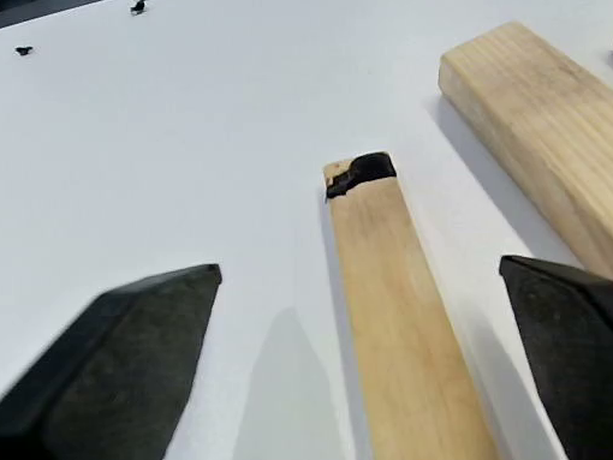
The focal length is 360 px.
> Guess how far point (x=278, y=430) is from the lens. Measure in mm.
Close to 111 mm.
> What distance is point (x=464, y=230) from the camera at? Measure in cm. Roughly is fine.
About 15 cm.
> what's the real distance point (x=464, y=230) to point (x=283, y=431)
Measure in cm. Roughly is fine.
I get 10 cm.
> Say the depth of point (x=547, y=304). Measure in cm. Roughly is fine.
It's about 7 cm away.
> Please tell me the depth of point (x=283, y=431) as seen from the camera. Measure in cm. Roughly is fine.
About 11 cm from the camera.
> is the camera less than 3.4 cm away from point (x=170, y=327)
no
